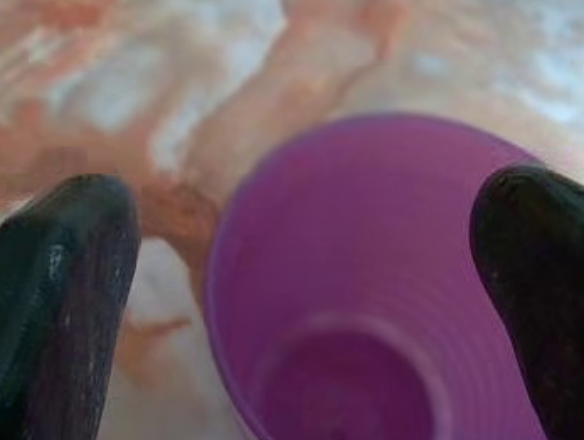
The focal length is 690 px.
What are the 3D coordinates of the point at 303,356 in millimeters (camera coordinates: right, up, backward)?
(3, -38, -196)

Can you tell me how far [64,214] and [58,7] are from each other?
21.2cm

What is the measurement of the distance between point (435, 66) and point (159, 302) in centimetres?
13.9

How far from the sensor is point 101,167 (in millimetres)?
224

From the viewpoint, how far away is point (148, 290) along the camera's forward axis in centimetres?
20.1

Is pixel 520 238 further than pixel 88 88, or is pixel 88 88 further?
pixel 88 88

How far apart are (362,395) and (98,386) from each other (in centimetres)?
11.9

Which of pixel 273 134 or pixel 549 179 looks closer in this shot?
pixel 549 179

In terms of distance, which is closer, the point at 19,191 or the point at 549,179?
the point at 549,179

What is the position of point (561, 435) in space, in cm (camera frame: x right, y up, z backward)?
(3.1, -2.5, -8.4)

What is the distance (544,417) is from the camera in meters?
0.088

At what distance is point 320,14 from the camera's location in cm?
27.1

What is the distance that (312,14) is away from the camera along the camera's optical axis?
0.271 meters

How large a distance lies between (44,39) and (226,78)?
7.2 centimetres

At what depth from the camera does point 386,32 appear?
0.268 meters

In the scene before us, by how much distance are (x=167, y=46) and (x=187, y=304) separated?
0.106m

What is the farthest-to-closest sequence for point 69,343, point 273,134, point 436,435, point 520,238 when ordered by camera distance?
1. point 273,134
2. point 436,435
3. point 520,238
4. point 69,343

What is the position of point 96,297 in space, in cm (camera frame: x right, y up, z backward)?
(-2.3, -0.9, -8.2)

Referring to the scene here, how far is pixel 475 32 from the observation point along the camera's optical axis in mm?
274

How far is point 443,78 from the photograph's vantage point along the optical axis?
0.259m

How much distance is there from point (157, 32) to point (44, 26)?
0.145ft

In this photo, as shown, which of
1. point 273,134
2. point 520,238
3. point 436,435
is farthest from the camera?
point 273,134

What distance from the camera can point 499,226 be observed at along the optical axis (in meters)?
0.100
